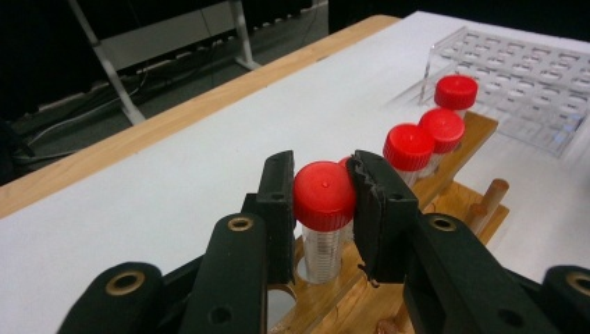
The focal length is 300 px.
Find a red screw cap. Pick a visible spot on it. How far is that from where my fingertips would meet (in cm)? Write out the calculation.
Where the fingertips would meet: pixel (320, 187), depth ≈ 11.4 cm
Red screw cap: pixel (324, 196), depth ≈ 9.2 cm
Ahead = object depth − fingertip depth = 9.2 − 11.4 = -2.2 cm
Right of the fingertips ≈ -0.1 cm
Down from the fingertips ≈ 0.1 cm
Distance = √(ahead² + right² + down²) = √((-2.2)² + (-0.1)² + 0.1²) = 2.2 cm
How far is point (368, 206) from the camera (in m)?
0.084
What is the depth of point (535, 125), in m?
0.301
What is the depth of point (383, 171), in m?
0.087
